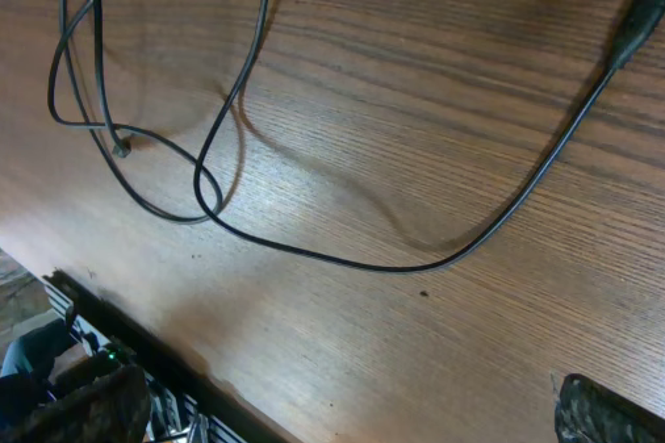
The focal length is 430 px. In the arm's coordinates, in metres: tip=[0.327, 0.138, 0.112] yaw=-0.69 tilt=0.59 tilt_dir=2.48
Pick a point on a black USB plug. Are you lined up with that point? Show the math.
Black USB plug: pixel (632, 25)
Going straight down, the gripper lands at: (511, 216)
Offset right in the image ≈ 0.029 m
Offset up in the image ≈ 0.075 m
Image right, in the arm's axes = (cos(yaw), sin(yaw)) = (cos(-0.69), sin(-0.69)) = (0.771, -0.637)
Image up, in the arm's axes = (-sin(yaw), cos(yaw)) = (0.637, 0.771)
Move = offset right × image right + offset up × image up = 0.029 × (0.771, -0.637) + 0.075 × (0.637, 0.771) = (0.070, 0.039) m
Goal = tip + move = (0.327, 0.138) + (0.070, 0.039) = (0.397, 0.177) m
Length of the move = √(0.070² + 0.039²) = 0.080 m
Lined up (within 0.02 m)? 0.080 ≥ 0.02, so no
